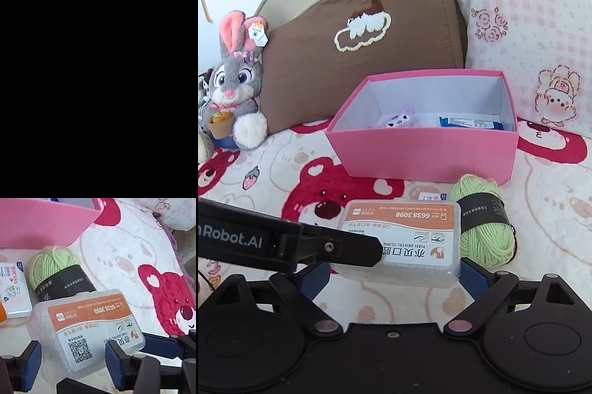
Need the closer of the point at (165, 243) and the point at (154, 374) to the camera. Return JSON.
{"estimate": "point at (154, 374)"}
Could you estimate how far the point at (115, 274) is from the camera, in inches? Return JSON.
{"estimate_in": 17.8}
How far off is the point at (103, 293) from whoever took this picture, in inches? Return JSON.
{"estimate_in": 7.6}
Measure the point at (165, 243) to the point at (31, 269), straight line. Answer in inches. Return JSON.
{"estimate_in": 16.8}
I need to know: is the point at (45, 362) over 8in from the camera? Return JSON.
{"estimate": false}
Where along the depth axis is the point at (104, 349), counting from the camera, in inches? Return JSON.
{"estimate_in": 6.6}
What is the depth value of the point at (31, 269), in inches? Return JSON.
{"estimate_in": 12.3}
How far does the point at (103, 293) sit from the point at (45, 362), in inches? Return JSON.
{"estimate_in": 2.9}
